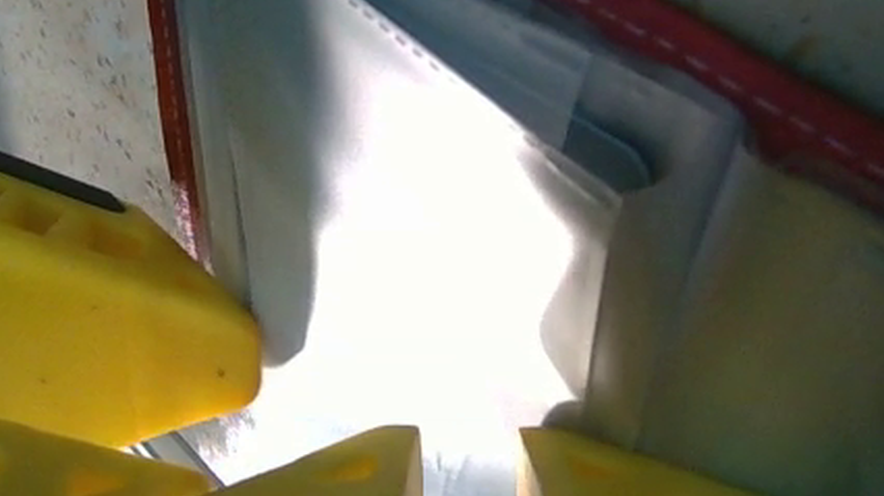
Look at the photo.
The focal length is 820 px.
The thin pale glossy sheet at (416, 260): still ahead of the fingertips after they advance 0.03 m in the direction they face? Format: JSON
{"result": false}
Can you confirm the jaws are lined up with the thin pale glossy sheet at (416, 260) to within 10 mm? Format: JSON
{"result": false}
